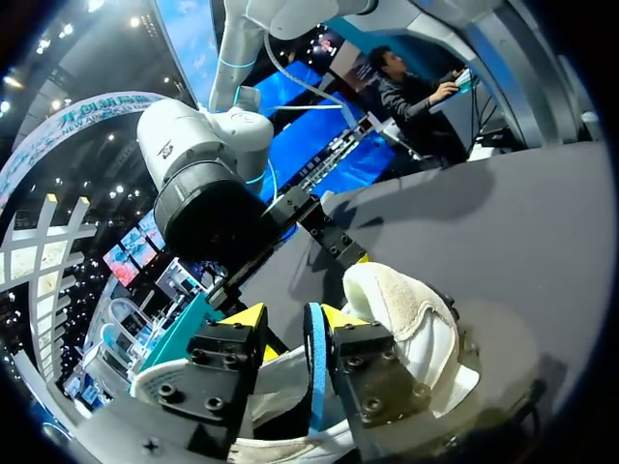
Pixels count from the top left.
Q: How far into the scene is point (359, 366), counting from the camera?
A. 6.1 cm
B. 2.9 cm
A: A
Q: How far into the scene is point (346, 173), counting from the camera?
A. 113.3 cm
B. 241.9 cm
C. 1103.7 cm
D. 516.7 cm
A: B
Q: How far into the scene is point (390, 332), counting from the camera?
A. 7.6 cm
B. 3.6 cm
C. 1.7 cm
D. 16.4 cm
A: A
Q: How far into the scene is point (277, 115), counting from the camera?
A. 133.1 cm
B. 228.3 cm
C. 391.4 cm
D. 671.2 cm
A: B
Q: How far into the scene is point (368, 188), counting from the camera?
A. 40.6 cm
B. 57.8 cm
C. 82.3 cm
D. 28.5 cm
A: B
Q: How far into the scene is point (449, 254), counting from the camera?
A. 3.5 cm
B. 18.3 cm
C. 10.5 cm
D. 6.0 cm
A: B
